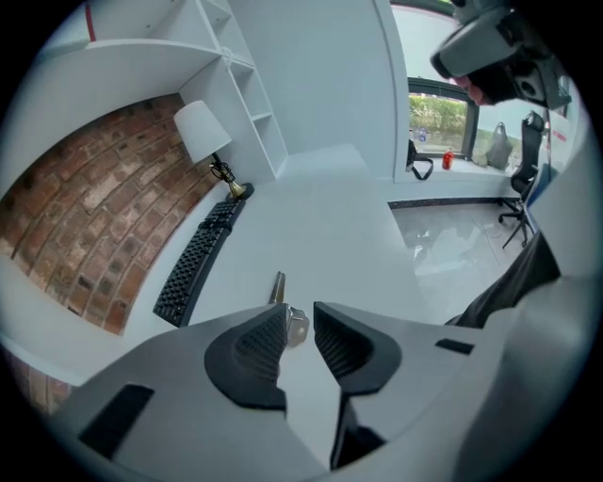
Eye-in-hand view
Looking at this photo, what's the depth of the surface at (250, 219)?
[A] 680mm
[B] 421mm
[B]

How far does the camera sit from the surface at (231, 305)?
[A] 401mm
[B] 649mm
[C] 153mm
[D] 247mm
[D]

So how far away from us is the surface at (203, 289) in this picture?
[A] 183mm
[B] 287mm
[B]

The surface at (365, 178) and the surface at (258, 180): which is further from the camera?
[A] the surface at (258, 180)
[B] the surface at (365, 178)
[A]

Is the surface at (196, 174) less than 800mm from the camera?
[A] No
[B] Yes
[B]

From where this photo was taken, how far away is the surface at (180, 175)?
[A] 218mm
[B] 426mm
[B]

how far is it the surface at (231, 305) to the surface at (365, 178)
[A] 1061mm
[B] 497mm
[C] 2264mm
[B]

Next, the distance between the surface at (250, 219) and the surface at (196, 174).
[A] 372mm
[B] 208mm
[A]

